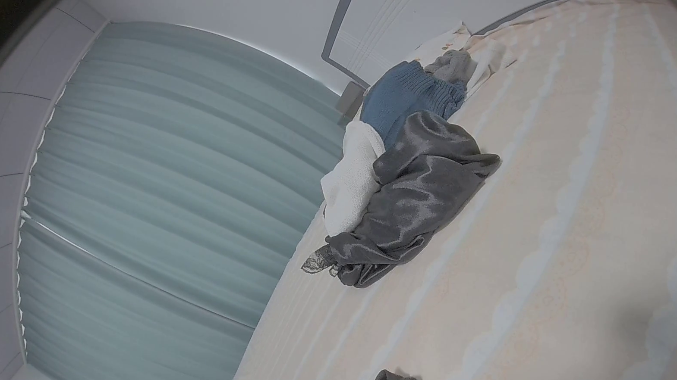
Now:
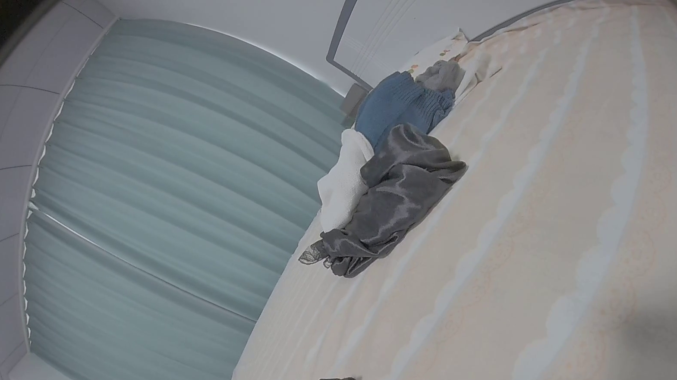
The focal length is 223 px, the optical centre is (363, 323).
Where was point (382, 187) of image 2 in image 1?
[399, 183]
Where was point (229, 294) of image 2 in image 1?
[226, 301]
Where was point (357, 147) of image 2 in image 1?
[366, 141]
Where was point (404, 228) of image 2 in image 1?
[430, 230]
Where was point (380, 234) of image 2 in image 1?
[402, 237]
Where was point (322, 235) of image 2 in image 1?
[327, 239]
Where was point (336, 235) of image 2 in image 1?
[346, 240]
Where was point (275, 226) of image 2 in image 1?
[271, 230]
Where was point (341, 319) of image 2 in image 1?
[355, 337]
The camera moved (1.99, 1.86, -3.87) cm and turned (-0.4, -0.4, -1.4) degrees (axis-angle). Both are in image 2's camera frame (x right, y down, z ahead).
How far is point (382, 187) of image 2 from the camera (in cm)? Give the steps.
In image 1: (399, 183)
Lens distortion: too large to triangulate
Depth ≈ 23.1 cm
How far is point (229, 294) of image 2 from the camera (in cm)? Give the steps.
In image 1: (226, 301)
Lens distortion: too large to triangulate
Depth ≈ 148.4 cm
